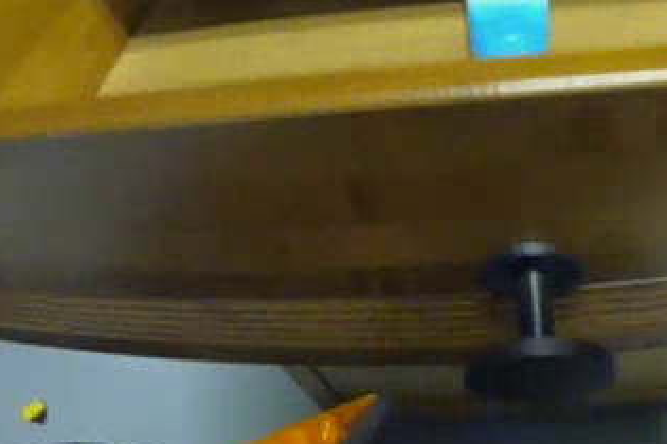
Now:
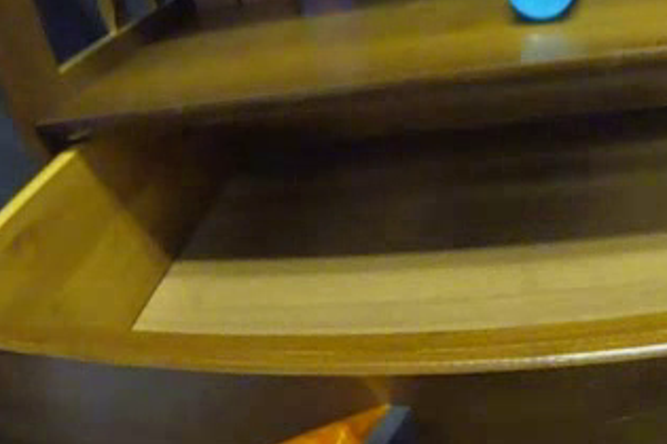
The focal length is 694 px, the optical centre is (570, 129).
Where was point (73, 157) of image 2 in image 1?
out of view
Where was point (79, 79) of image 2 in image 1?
out of view
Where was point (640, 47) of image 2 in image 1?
out of view
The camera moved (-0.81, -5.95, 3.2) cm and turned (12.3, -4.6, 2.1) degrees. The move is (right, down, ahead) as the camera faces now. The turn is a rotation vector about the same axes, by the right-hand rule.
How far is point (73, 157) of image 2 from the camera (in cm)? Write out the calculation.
In image 1: out of view, so can't triangulate
Depth ~ 26.8 cm
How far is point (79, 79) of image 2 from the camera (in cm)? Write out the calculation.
In image 1: out of view, so can't triangulate
Depth ~ 29.8 cm
